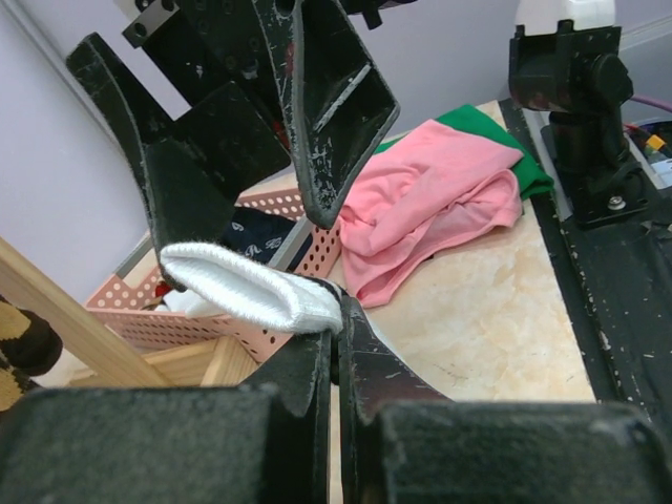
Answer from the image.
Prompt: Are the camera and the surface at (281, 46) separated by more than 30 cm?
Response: no

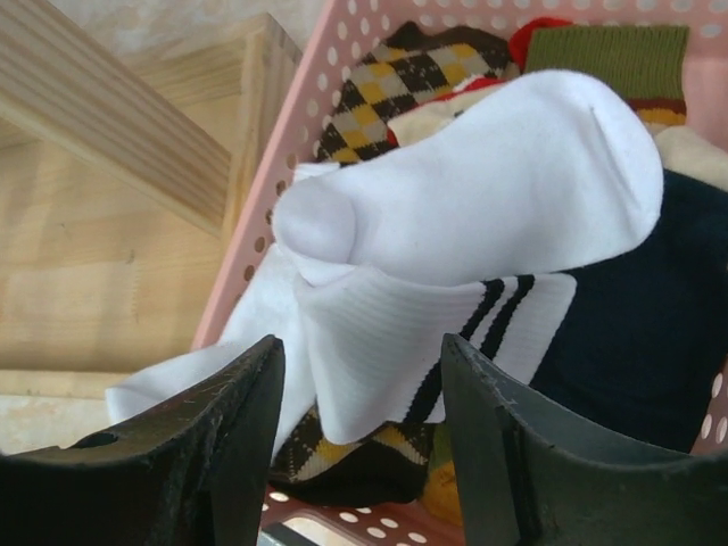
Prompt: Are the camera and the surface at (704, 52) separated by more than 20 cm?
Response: yes

